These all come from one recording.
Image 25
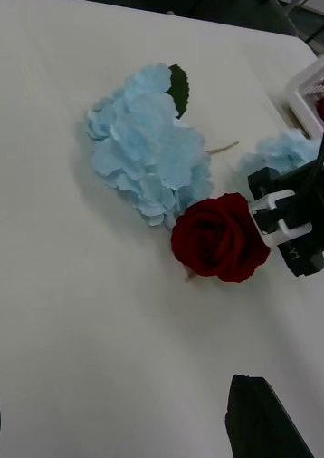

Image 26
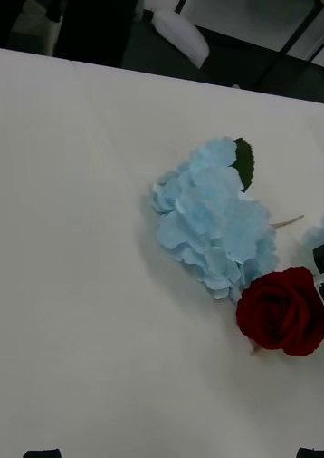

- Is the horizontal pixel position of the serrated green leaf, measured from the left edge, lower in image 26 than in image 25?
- no
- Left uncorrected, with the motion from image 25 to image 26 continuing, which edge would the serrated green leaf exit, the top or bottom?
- bottom
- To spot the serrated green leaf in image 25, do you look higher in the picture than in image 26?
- yes
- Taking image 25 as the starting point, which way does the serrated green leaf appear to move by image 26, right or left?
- right
